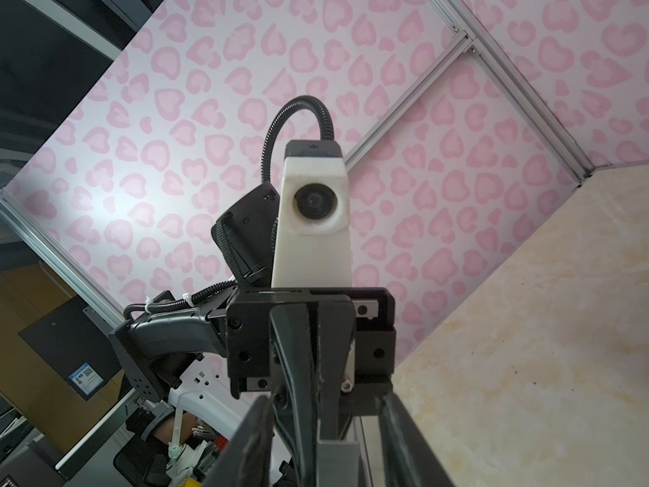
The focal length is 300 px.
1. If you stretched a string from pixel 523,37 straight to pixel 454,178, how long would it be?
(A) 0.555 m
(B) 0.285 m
B
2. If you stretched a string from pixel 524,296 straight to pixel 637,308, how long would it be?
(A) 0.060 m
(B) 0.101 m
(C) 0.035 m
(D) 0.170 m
D
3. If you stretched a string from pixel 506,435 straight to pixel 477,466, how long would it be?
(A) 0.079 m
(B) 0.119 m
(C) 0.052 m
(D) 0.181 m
C
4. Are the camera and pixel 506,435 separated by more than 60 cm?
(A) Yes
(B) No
B
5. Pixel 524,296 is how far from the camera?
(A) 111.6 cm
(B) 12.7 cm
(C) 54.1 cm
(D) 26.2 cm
C
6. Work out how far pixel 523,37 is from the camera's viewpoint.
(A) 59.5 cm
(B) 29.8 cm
A
